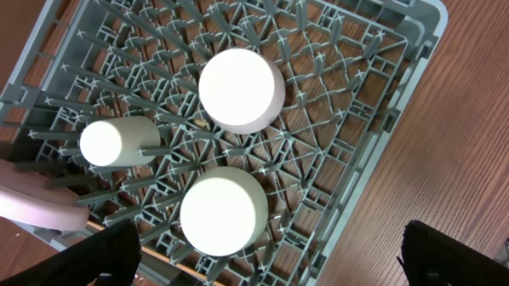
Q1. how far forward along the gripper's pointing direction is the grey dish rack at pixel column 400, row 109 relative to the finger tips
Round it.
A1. Looks like 23 centimeters.

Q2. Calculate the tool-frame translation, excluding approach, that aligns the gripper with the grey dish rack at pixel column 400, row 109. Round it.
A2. The sideways and vertical offset from the gripper's axis to the grey dish rack at pixel column 400, row 109 is 15 centimeters right and 4 centimeters down.

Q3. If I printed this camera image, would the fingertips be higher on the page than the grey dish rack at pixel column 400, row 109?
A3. No.

